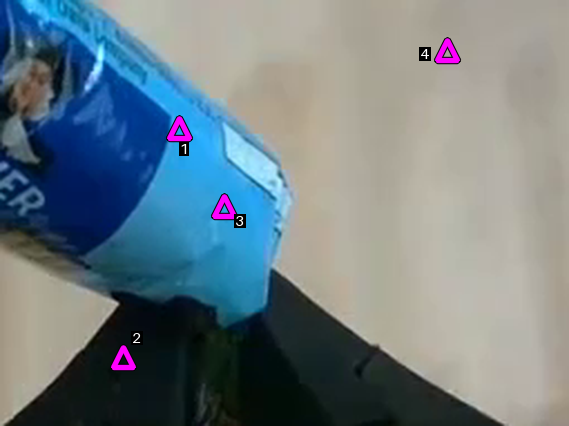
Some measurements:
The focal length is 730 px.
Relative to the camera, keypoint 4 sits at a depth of 33.4 cm.
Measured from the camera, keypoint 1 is 8.1 cm away.
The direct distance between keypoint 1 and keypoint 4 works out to 27.3 cm.
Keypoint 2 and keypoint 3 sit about 2.2 cm from each other.
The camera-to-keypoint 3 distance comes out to 8.5 cm.
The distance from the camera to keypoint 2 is 7.3 cm.
